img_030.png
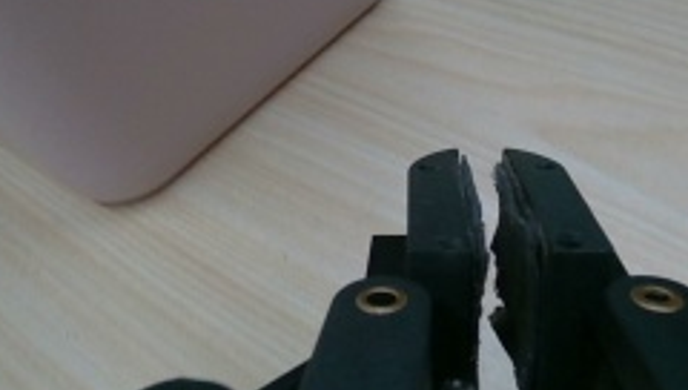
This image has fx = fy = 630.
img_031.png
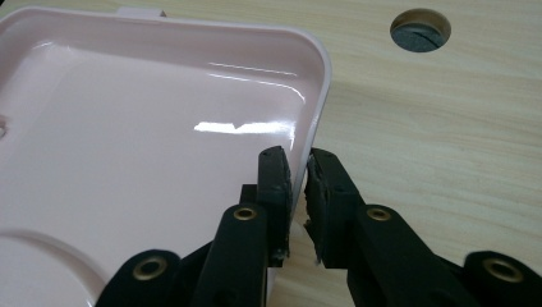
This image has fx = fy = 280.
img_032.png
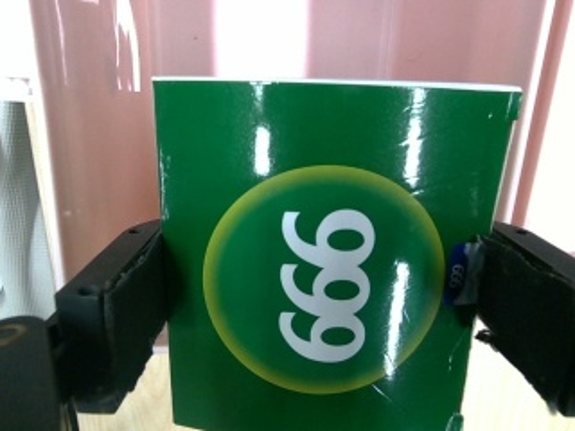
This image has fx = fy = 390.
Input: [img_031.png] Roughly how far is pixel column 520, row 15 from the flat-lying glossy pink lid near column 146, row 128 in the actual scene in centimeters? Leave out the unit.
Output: 31.0
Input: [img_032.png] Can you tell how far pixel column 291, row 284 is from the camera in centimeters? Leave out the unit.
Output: 8.5
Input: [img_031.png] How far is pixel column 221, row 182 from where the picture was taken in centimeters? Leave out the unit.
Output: 16.5
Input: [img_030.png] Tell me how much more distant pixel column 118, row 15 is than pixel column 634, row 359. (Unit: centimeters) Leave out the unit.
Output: 10.5
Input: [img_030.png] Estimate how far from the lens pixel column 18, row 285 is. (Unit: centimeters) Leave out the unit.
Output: 19.1
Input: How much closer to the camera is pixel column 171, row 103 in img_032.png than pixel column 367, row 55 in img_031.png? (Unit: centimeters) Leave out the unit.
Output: 16.9
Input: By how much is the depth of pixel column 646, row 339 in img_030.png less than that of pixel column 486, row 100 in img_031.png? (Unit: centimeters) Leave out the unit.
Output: 15.2
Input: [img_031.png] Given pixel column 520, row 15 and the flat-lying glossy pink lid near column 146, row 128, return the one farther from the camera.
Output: pixel column 520, row 15
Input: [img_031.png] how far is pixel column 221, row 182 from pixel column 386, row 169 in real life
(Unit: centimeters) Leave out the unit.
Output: 12.6
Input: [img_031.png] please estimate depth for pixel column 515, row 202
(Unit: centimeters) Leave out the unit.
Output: 18.7
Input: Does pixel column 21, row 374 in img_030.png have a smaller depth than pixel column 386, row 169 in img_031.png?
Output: yes
